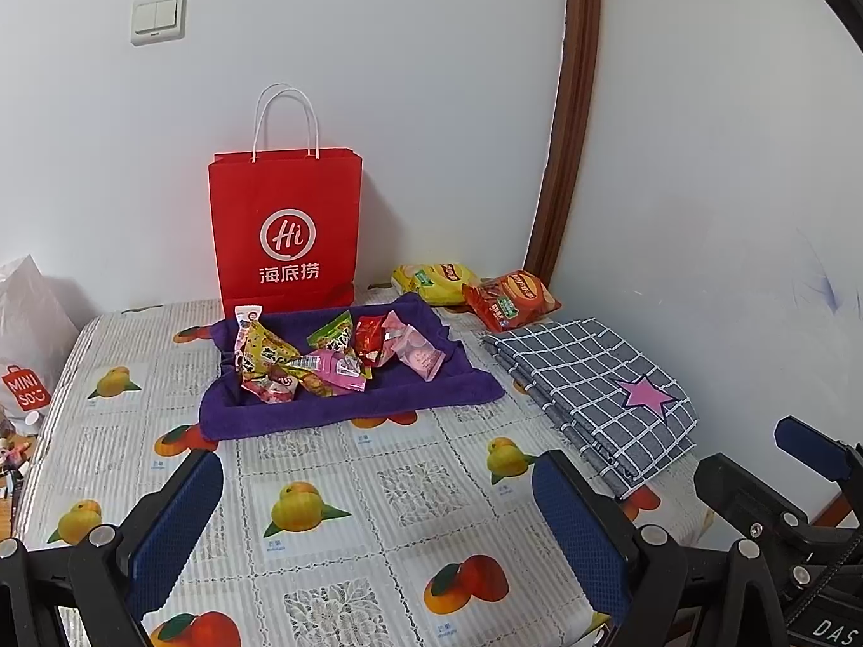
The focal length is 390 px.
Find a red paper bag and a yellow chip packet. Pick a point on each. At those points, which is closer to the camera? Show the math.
Red paper bag: pixel (286, 232), depth: about 56.2 cm
Yellow chip packet: pixel (435, 279), depth: about 72.3 cm
Depths: 56.2 < 72.3
Closer to the camera: red paper bag
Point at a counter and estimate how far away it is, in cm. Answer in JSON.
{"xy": [334, 512], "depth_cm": 36.3}
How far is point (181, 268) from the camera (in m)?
0.649
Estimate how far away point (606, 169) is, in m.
0.648
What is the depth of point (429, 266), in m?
0.745
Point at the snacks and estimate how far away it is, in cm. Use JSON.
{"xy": [334, 359], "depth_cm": 45.9}
